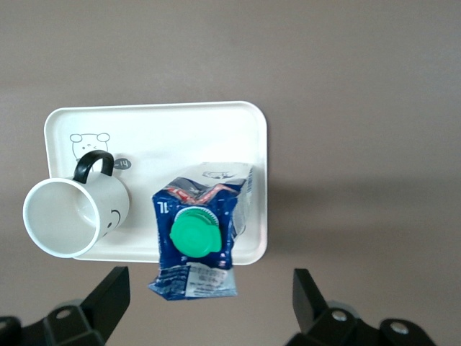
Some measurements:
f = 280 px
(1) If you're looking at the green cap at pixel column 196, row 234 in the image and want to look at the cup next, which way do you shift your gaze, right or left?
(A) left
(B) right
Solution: A
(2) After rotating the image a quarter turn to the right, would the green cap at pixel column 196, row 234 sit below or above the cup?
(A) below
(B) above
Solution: A
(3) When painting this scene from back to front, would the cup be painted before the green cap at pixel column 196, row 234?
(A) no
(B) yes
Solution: B
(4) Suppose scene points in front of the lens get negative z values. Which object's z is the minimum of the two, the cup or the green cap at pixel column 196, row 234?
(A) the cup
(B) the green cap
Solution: A
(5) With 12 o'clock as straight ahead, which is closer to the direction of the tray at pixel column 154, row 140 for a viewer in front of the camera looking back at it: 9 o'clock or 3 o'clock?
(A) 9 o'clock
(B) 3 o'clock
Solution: B
